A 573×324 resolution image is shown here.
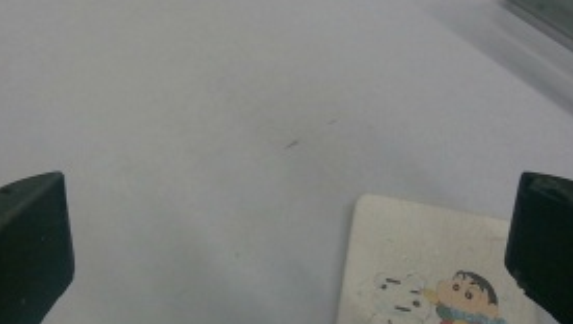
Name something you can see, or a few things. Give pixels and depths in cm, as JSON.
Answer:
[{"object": "small square card", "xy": [437, 302], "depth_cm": 14.6}]

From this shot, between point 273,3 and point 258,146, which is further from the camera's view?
point 273,3

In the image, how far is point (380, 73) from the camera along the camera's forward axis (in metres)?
0.19

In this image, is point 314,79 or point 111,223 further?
point 314,79

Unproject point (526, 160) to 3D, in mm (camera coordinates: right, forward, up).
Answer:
(88, 174, 0)

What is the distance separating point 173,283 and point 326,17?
0.14m

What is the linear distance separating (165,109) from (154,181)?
0.03 m

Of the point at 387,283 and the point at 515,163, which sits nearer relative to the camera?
the point at 387,283

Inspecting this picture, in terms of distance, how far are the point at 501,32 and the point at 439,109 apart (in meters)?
0.05

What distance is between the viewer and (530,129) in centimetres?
18.1

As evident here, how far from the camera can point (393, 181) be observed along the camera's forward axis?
0.553ft

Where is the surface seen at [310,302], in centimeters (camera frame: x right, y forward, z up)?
(0.7, 14.7, -4.5)

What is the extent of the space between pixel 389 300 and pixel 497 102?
0.09 m

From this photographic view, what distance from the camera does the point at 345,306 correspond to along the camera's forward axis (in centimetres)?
14.5

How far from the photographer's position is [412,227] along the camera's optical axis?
0.522ft

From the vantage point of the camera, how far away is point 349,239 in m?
0.16

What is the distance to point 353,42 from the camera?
0.20m

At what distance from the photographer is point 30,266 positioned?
0.07 metres
